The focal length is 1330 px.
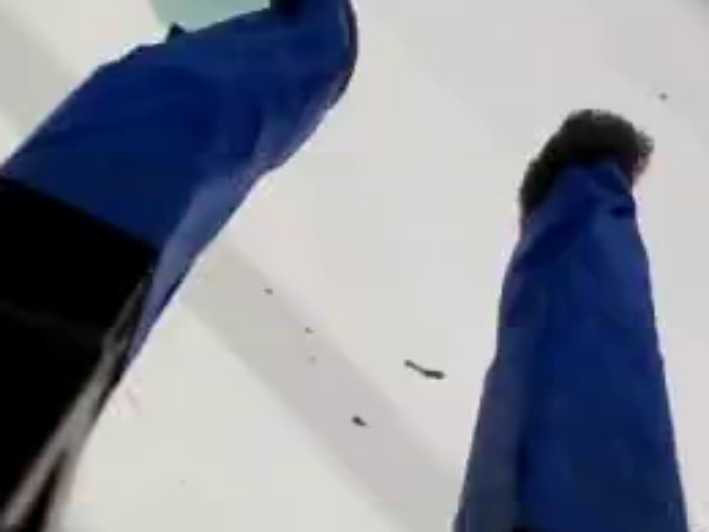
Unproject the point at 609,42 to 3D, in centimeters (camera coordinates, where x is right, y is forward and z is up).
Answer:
(4.6, 23.7, 4.1)

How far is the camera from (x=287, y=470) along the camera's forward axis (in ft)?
1.195

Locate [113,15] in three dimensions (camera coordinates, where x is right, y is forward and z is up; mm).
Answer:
(-53, 308, 56)

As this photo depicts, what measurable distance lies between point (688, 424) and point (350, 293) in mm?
85

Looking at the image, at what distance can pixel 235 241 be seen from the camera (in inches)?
12.88

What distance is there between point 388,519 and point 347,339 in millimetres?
57

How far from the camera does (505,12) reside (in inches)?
9.72

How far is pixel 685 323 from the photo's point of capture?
26.0cm

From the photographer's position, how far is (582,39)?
0.240 metres

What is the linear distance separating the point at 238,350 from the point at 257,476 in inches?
1.71

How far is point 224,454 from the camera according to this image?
1.234ft

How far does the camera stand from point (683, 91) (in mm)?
233

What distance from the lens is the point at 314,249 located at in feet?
1.027

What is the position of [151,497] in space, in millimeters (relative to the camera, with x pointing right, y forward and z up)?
(-59, 409, -68)

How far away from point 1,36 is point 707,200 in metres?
0.180

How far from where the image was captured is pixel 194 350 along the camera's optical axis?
360mm
